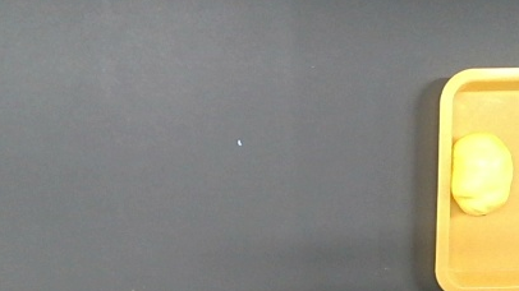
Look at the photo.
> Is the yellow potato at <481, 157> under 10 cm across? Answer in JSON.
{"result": true}
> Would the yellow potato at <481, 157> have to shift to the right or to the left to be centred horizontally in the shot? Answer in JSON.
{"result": "left"}
